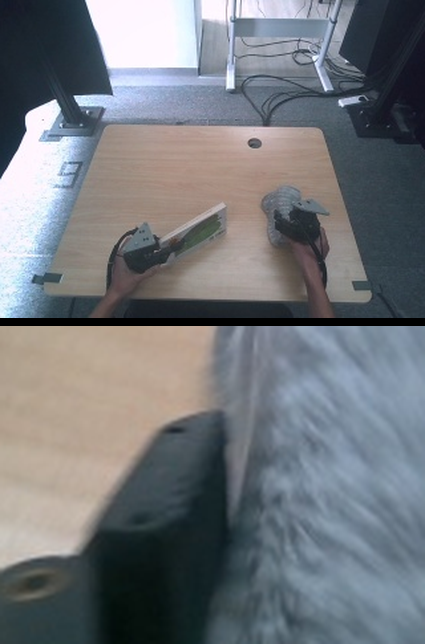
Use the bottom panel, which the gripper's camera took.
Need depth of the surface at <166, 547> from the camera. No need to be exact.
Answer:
Its depth is about 7 centimeters.
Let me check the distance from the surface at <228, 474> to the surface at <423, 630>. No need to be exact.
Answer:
Around 4 centimeters, point to point.
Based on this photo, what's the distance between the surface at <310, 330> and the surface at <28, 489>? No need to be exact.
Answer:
About 9 centimeters apart.
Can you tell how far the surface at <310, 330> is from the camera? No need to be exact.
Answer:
Estimated at 11 centimeters.
